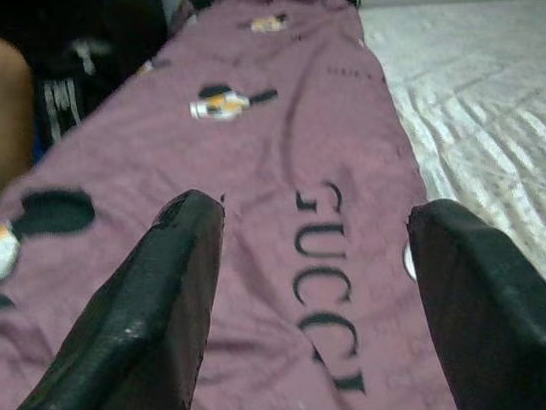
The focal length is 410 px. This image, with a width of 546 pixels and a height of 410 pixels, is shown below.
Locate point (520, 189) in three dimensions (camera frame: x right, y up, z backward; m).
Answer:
(0.265, 0.017, -0.429)

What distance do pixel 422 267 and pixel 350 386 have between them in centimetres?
17.2

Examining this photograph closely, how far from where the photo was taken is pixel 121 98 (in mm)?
713

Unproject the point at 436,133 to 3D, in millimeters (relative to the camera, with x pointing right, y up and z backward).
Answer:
(225, 99, -551)

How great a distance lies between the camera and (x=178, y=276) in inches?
2.59

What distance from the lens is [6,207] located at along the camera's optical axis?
1.582ft

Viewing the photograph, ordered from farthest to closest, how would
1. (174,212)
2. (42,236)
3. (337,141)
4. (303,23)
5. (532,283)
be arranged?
(303,23), (337,141), (42,236), (174,212), (532,283)

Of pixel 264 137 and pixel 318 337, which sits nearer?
pixel 318 337

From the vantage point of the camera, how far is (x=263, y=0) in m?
1.194

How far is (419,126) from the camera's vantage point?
22.56 inches

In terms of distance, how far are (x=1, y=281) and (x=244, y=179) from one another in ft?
0.773

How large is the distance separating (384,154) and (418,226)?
344 mm

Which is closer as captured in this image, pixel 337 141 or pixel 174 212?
pixel 174 212

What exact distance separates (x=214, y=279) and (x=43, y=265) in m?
0.332

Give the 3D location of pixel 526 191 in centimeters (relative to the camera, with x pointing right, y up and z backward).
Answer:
(26.9, 1.5, -42.5)

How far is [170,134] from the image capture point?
1.854 feet

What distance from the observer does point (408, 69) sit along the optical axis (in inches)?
30.19

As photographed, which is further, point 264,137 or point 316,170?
point 264,137

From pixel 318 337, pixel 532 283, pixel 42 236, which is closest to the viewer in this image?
pixel 532 283

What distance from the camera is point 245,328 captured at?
24.7cm

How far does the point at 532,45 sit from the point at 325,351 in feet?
2.849

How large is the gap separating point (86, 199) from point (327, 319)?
305 mm

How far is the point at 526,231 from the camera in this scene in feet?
1.230
